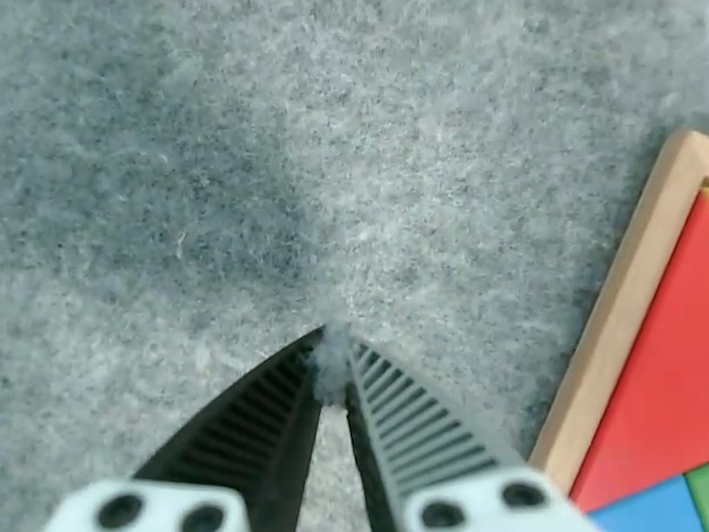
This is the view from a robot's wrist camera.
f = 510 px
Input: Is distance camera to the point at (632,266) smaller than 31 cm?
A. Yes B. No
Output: A.
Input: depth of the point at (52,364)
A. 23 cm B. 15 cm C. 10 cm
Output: B.
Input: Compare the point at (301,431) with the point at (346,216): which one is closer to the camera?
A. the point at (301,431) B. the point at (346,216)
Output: A.
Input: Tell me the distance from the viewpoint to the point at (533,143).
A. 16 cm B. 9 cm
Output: A.
